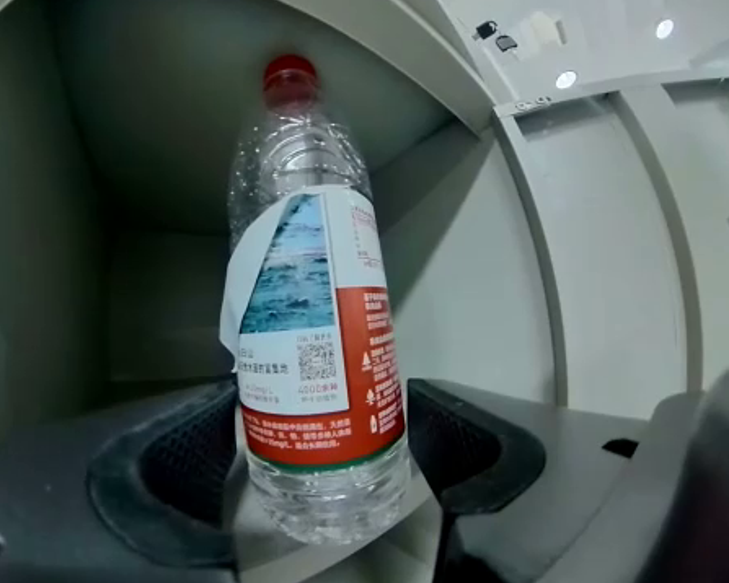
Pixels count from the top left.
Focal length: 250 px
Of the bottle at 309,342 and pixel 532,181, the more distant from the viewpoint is pixel 532,181.
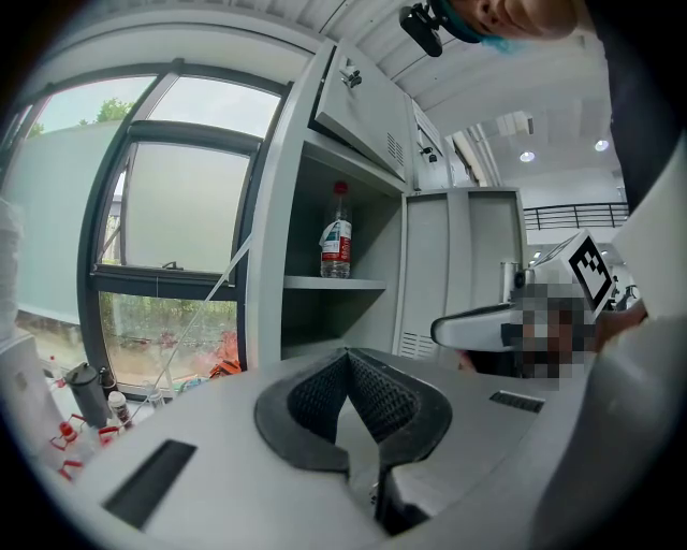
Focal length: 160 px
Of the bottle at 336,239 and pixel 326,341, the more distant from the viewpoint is pixel 326,341.
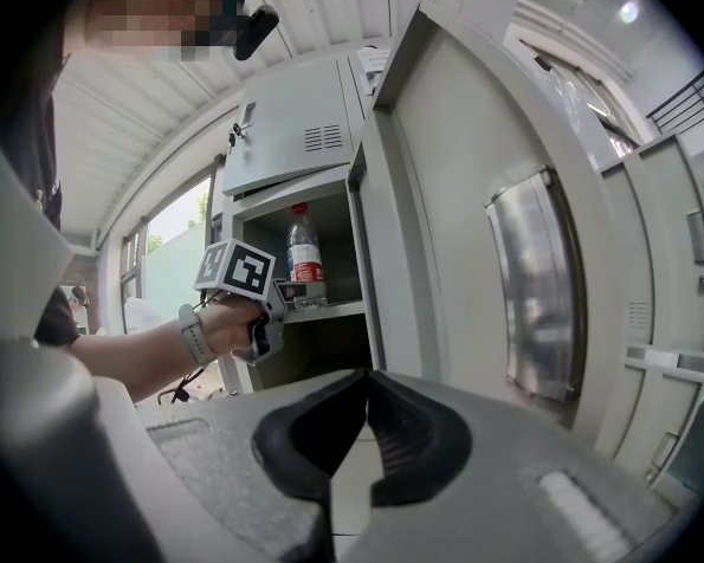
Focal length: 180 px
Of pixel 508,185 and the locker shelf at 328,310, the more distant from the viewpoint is the locker shelf at 328,310.
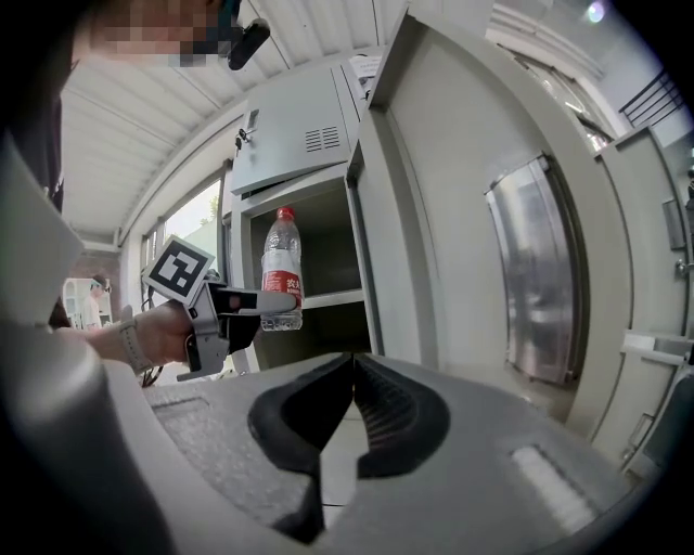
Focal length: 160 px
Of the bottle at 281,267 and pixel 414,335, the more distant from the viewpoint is the bottle at 281,267.
